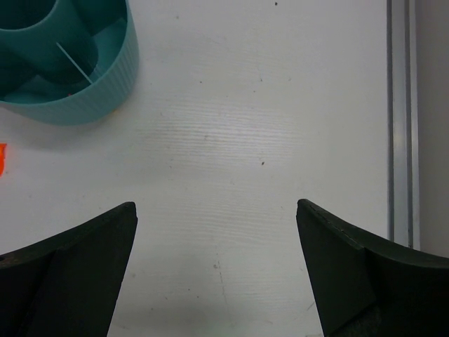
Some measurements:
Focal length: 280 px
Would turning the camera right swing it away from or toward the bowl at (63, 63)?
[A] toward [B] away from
[B]
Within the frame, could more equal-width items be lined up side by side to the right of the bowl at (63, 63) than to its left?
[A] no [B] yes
[B]
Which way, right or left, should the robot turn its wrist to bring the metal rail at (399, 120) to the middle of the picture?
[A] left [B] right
[B]
